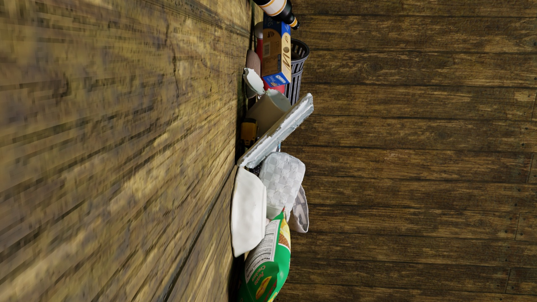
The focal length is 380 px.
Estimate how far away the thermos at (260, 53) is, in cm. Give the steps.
Opposite edges: (257, 22), (282, 93)
Physical span across the line of sight ≈ 21.7 cm
Span in pixels = sqrt((282 - 257)^2 + (93 - 22)^2) = 75 px
Distance = focal length * physical span / span in pixels = 380 * 21.7 / 75 = 109.9 cm
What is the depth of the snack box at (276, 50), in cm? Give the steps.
Opposite edges: (270, 16), (270, 87)
Physical span across the line of sight ≈ 17.7 cm
Span in pixels = 87 - 16 = 71 px
Distance = focal length * physical span / span in pixels = 380 * 17.7 / 71 = 94.7 cm
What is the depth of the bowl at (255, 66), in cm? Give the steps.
Opposite edges: (253, 50), (253, 97)
Physical span across the line of sight ≈ 11.3 cm
Span in pixels = 97 - 50 = 47 px
Distance = focal length * physical span / span in pixels = 380 * 11.3 / 47 = 91.4 cm
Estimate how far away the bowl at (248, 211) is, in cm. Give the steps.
Opposite edges: (240, 166), (240, 255)
Physical span across the line of sight ≈ 18.8 cm
Span in pixels = 255 - 166 = 89 px
Distance = focal length * physical span / span in pixels = 380 * 18.8 / 89 = 80.3 cm
